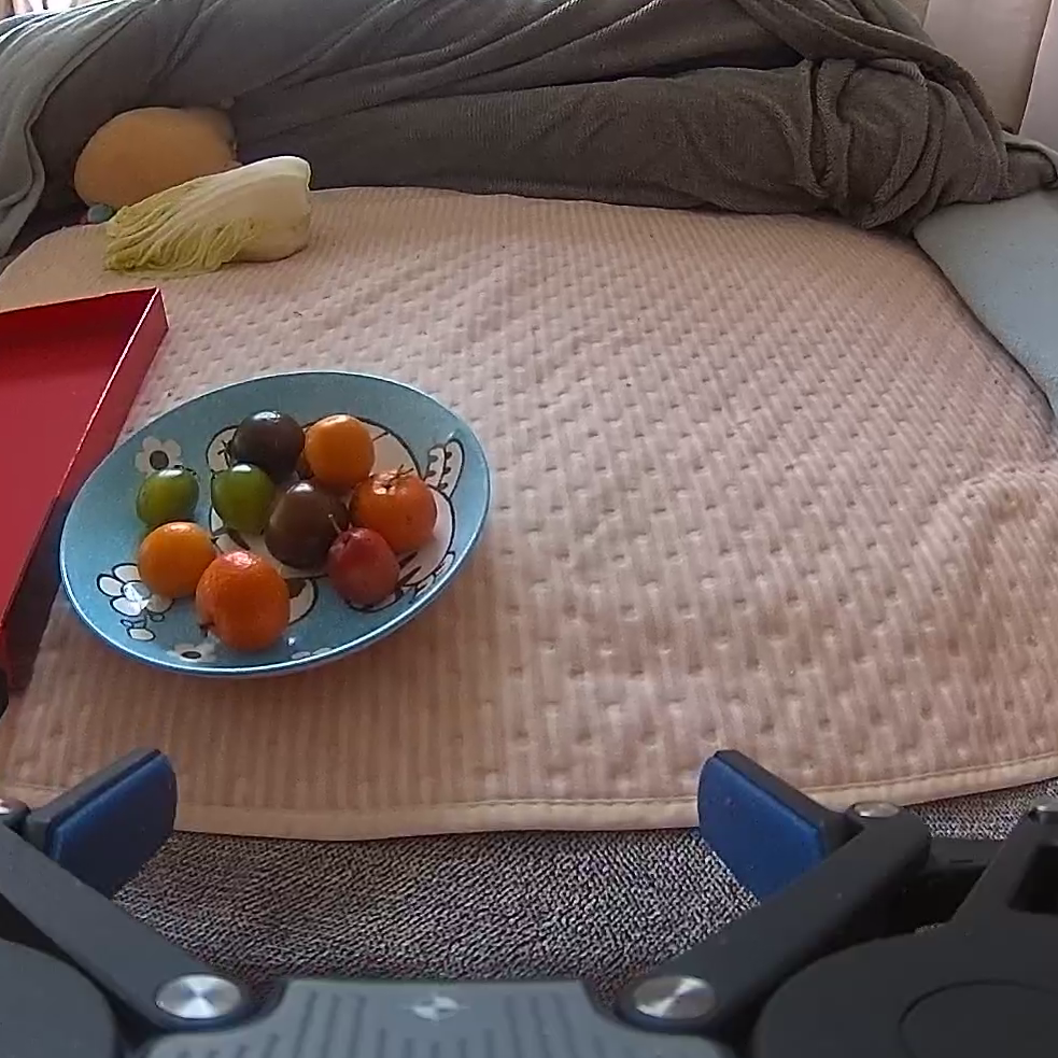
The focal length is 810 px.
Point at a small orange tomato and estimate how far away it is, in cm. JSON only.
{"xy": [394, 504], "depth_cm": 35.0}
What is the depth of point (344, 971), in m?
0.247
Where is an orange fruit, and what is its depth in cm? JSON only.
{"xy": [244, 596], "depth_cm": 31.2}
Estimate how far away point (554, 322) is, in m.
0.514
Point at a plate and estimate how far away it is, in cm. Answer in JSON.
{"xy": [418, 436], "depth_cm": 40.8}
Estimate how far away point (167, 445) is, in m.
0.415
